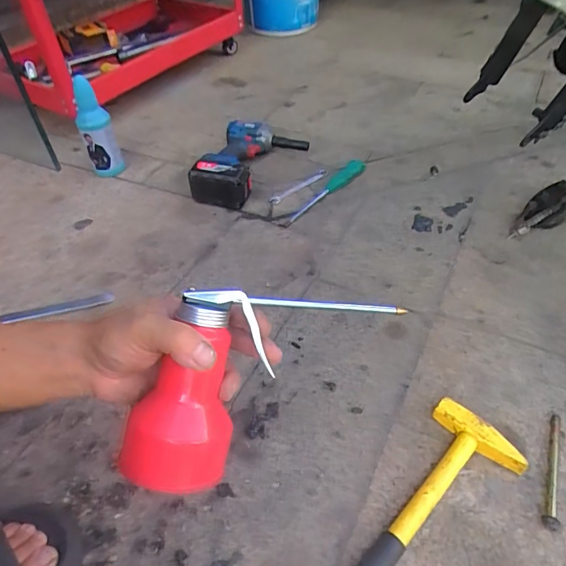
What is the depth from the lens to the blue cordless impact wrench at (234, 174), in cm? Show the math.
Opposite edges: (191, 195), (308, 142)
Real span parallel to the image plane ≈ 27.2 cm
Span in pixels = sqrt((308 - 191)^2 + (195 - 142)^2) = 128 px
Focal length ≈ 440 px
Depth = focal length * real span / span in pixels = 440 * 27.2 / 128 = 93.5 cm
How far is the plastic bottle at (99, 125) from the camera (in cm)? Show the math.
Opposite edges: (74, 75), (116, 176)
Real span parallel to the image plane ≈ 23.0 cm
Span in pixels = sqrt((116 - 74)^2 + (176 - 75)^2) = 109 px
Depth = focal length * real span / span in pixels = 440 * 23.0 / 109 = 92.8 cm
